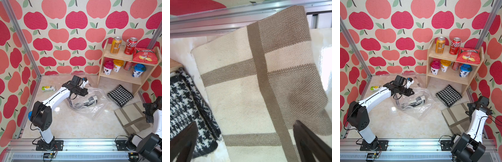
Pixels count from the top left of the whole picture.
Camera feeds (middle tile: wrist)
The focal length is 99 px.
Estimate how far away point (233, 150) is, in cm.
24.5
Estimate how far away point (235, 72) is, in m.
0.20
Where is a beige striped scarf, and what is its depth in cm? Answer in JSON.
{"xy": [239, 99], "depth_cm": 21.0}
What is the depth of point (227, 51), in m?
0.20
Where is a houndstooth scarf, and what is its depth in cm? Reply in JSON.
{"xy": [175, 104], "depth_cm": 25.6}
